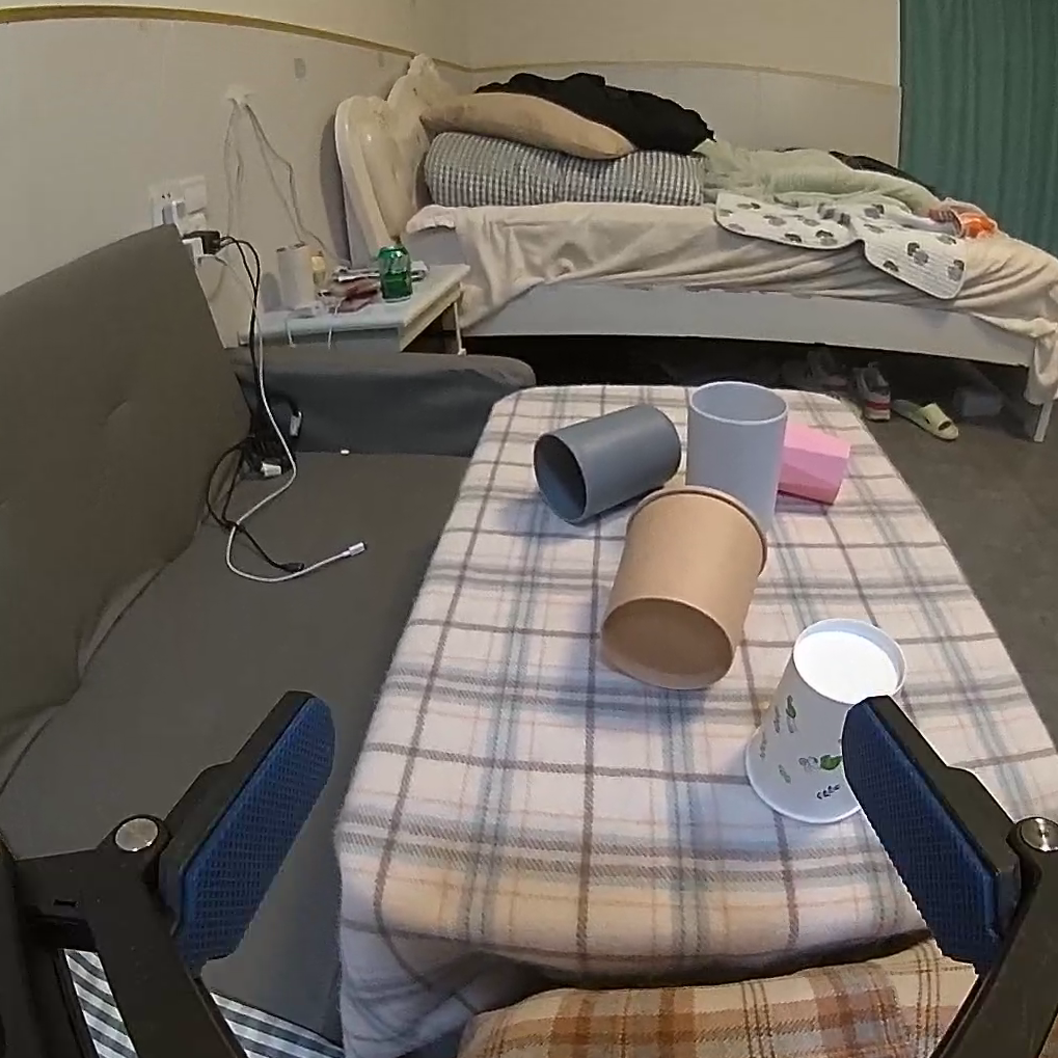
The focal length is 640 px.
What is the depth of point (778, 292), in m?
1.559
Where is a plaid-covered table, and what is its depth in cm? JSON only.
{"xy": [567, 745], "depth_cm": 32.1}
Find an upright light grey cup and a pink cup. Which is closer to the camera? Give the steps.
Upright light grey cup: pixel (736, 445), depth ≈ 41.7 cm
Pink cup: pixel (812, 460), depth ≈ 48.4 cm
Comparison: 41.7 < 48.4
Closer: upright light grey cup
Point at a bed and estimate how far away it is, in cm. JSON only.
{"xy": [711, 255], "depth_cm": 154.0}
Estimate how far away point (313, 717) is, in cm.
9.8
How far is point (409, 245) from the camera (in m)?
1.587
